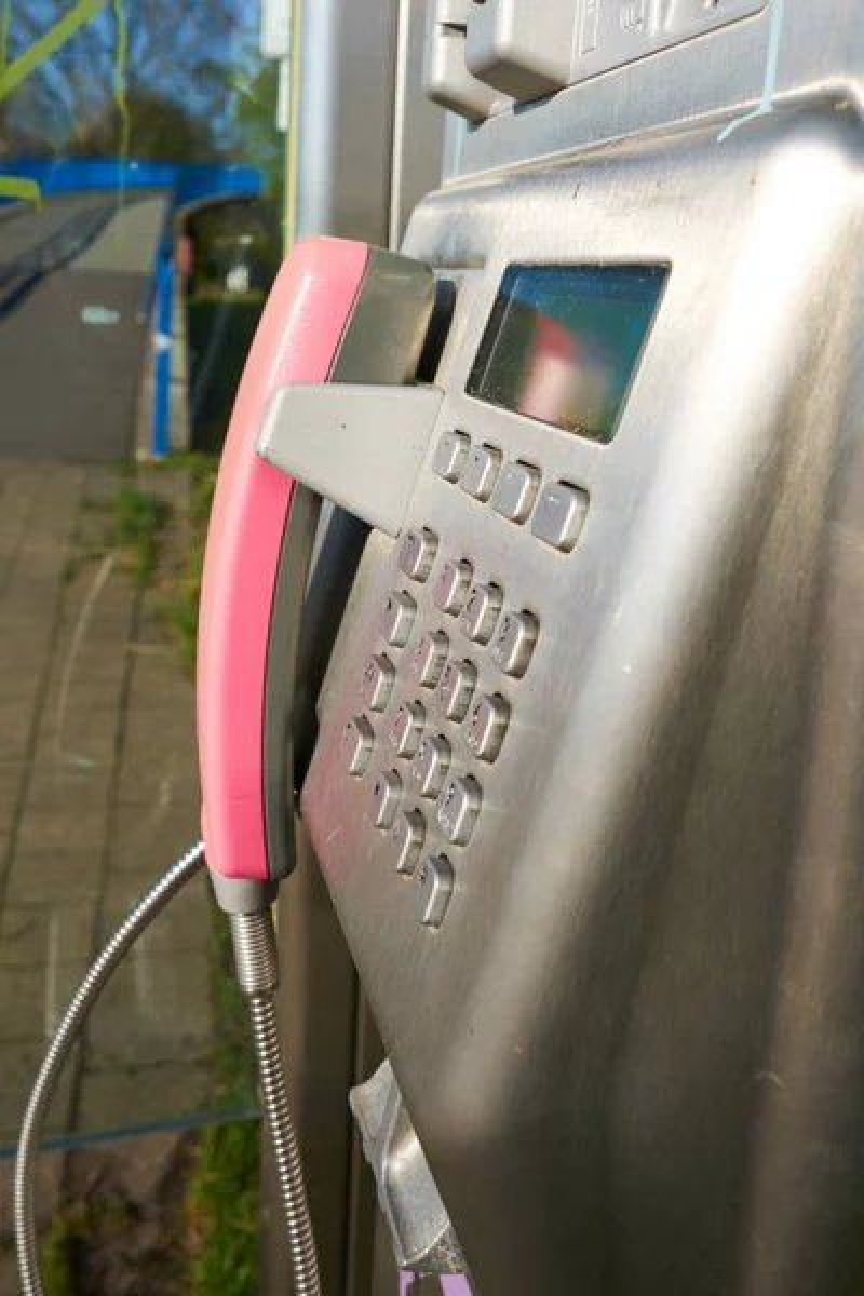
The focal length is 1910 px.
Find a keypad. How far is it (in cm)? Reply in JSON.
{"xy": [443, 683], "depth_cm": 51.0}
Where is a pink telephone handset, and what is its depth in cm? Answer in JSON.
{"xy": [268, 523], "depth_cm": 61.4}
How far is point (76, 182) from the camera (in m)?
0.809
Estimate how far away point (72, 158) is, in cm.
80.5
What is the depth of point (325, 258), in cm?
59.8
